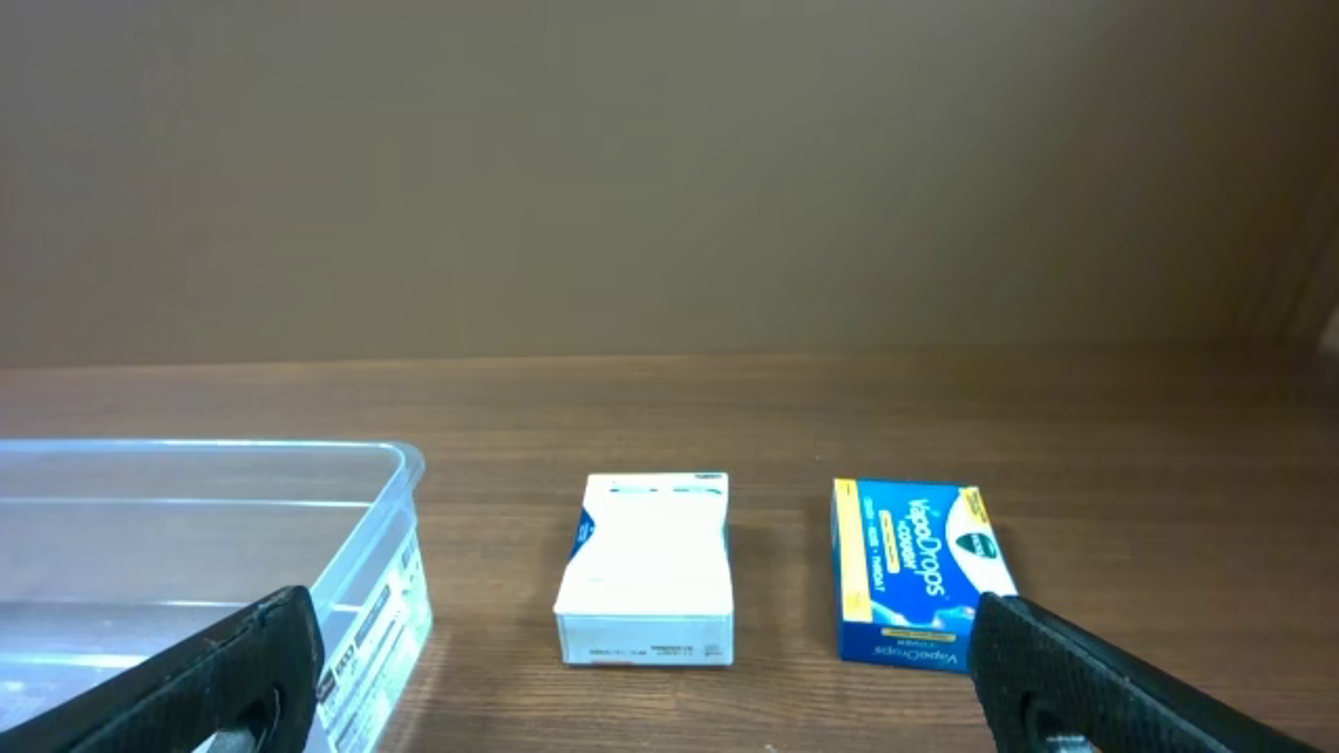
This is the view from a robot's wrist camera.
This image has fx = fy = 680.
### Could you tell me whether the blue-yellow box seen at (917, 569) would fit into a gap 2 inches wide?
No

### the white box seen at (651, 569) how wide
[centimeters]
Roughly 7.7 centimeters

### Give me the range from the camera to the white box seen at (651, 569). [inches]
Roughly 12.5 inches

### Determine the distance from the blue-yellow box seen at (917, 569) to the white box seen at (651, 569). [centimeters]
Roughly 12.8 centimeters

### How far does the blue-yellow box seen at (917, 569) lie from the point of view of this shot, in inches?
Roughly 12.8 inches

